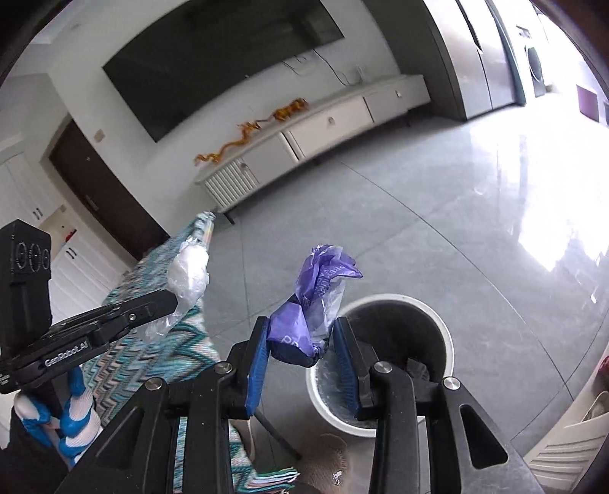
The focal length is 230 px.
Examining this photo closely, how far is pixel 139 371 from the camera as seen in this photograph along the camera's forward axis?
10.24 inches

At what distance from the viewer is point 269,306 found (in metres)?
0.915

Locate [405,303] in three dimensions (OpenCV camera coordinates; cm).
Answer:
(18.5, 6.9, 37.9)

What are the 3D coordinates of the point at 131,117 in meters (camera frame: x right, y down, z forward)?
(-1.227, -1.074, 1.110)

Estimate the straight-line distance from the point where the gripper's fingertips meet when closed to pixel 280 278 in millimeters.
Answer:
869

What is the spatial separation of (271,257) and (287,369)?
566 millimetres

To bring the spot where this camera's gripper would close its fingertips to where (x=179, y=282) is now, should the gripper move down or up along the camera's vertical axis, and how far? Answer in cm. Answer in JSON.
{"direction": "up", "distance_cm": 2.3}

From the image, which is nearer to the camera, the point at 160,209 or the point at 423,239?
the point at 423,239

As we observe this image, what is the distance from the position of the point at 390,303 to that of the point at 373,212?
0.673 m

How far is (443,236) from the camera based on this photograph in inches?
28.62

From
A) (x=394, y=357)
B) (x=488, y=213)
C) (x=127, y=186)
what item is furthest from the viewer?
(x=127, y=186)

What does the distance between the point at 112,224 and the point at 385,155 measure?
2866 mm

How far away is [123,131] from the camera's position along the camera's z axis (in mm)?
1150

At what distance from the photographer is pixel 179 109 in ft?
3.852

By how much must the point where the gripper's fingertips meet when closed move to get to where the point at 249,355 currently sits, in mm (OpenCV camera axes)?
(-23, 2, -37)

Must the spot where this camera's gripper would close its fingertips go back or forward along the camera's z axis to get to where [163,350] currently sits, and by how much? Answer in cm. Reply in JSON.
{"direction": "forward", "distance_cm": 13.2}

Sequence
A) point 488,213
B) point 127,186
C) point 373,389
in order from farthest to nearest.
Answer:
point 127,186 > point 488,213 > point 373,389

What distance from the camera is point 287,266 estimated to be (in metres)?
1.022

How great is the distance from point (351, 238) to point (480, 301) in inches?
22.02

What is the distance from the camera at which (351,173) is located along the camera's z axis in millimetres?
1279

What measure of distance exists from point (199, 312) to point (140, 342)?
134 mm

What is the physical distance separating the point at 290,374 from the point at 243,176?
1.206m

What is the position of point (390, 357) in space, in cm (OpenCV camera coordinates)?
(20.2, 20.8, 46.8)

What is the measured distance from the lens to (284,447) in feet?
1.536

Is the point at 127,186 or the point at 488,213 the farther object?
the point at 127,186

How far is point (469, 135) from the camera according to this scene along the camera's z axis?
1020mm
